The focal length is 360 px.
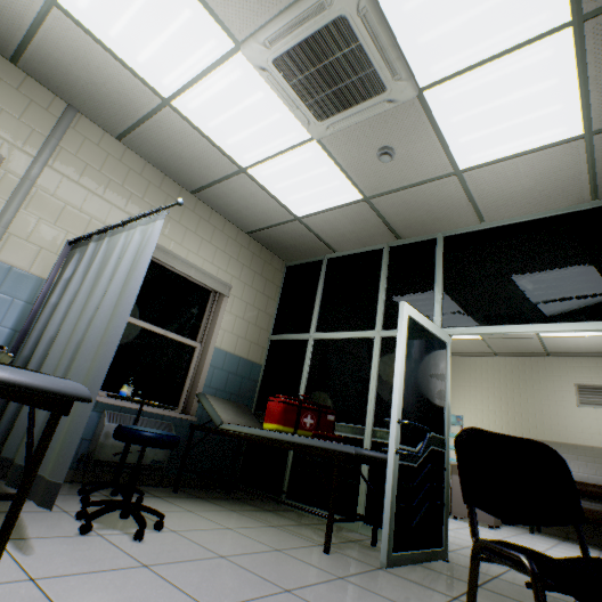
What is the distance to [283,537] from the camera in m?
2.92

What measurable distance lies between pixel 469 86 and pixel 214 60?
1981 millimetres

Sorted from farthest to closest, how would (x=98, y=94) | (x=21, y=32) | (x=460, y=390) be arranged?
(x=460, y=390) > (x=98, y=94) > (x=21, y=32)

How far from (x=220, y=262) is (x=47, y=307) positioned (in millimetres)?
2368

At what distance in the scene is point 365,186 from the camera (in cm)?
387

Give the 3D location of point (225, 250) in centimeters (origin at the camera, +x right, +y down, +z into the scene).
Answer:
(-104, -71, 500)

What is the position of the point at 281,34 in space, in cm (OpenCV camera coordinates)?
(-14, -188, 246)

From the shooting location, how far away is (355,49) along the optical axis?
2460 millimetres

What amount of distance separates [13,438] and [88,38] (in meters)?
2.98

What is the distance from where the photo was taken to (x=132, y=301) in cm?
213

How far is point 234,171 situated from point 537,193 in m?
3.15

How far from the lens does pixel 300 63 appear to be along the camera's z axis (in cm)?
263

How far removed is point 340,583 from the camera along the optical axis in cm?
216

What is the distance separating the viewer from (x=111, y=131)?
12.5 ft

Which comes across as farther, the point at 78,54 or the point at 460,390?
the point at 460,390

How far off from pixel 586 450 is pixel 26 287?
29.8ft

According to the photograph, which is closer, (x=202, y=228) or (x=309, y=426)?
(x=309, y=426)

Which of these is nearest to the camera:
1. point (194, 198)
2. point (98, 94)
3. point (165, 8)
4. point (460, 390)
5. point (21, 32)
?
point (165, 8)

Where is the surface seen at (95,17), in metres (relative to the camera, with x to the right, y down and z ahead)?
(-1.56, -2.15, 2.66)

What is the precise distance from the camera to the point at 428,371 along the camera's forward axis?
3.46m

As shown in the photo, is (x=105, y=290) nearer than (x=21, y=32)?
Yes

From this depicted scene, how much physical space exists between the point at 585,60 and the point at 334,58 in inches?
66.3

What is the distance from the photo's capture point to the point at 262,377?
531 cm
